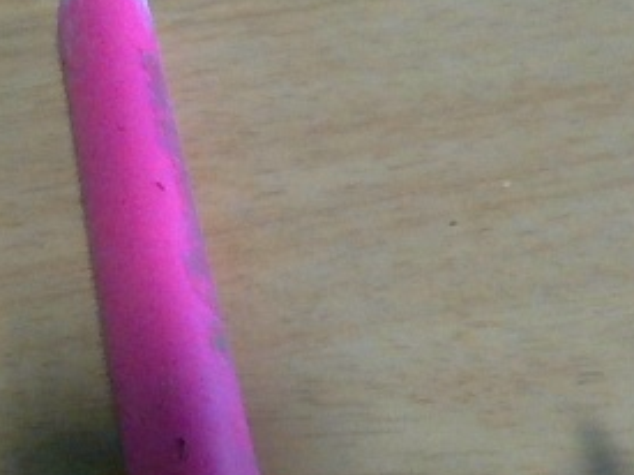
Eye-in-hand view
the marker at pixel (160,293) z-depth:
4.6 in
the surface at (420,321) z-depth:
5.3 in
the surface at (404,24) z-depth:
6.8 in
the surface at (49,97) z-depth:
6.0 in
